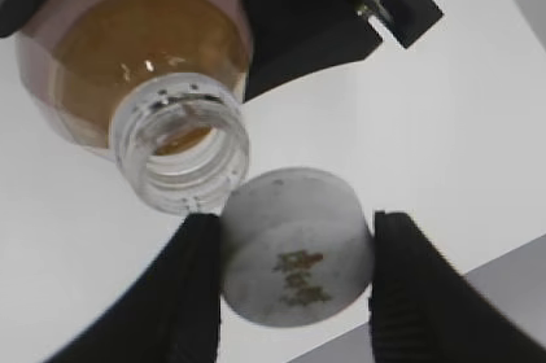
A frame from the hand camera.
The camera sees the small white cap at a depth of 4.0 inches.
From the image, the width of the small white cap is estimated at 1.0 inches.
